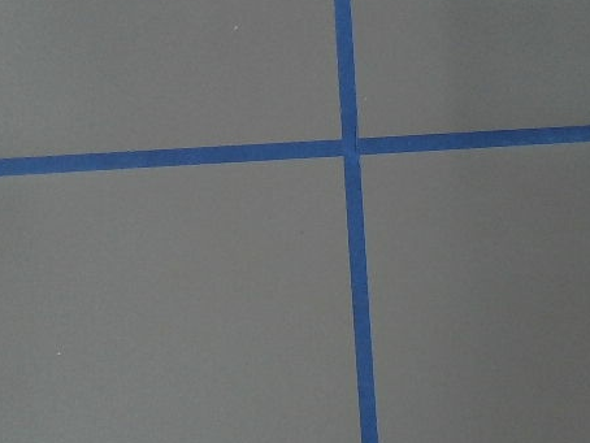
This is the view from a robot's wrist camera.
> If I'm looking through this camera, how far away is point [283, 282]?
35.4 centimeters.
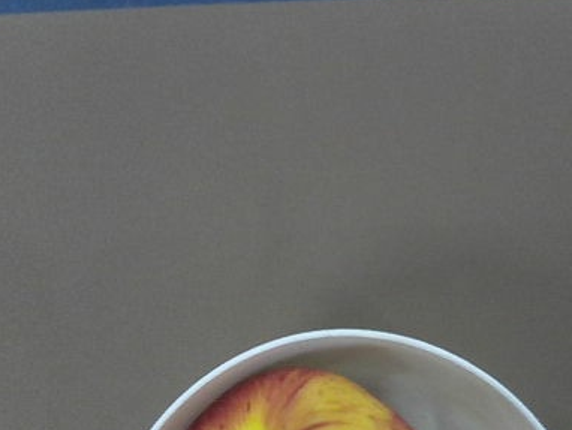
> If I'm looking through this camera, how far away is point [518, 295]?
20.9 centimeters.
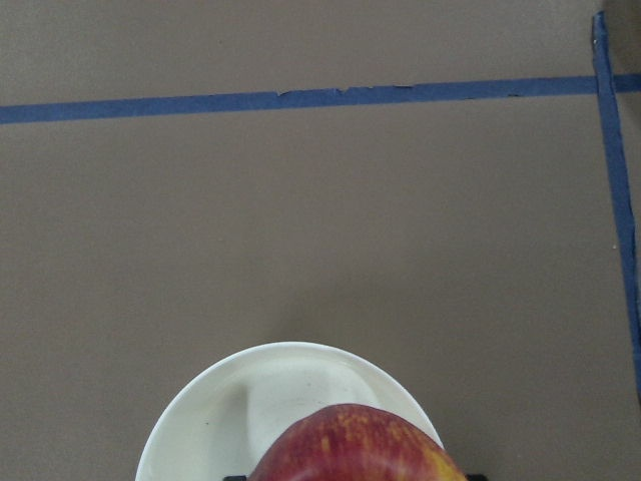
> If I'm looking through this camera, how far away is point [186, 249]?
23.2 centimeters.
